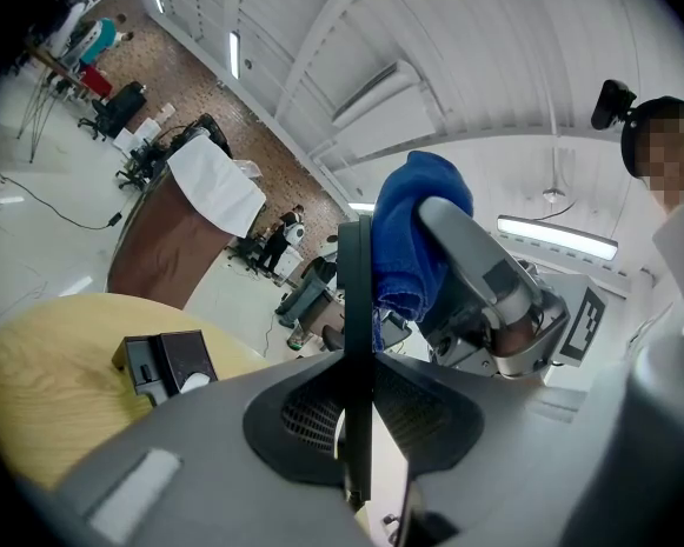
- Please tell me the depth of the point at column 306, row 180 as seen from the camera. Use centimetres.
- Estimated at 398.8cm.
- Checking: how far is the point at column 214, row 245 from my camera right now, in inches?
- Looks like 28.9in.
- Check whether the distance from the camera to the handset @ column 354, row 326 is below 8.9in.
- yep
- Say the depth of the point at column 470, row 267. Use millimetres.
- Its depth is about 93mm.
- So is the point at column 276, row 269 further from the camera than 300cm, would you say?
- yep
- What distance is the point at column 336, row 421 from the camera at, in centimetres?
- The point at column 336, row 421 sits about 8.8cm away.
